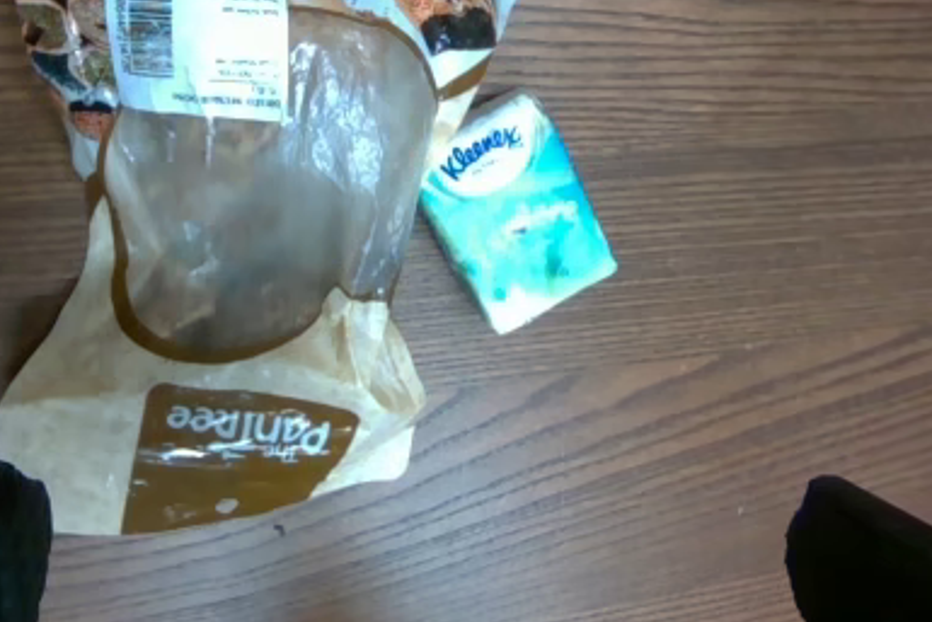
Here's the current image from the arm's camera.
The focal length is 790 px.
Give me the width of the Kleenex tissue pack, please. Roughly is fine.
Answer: approx. 5 cm
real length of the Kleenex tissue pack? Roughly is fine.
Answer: approx. 7 cm
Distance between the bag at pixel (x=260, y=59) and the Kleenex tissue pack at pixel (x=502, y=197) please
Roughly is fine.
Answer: approx. 10 cm
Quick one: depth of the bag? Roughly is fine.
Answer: approx. 22 cm
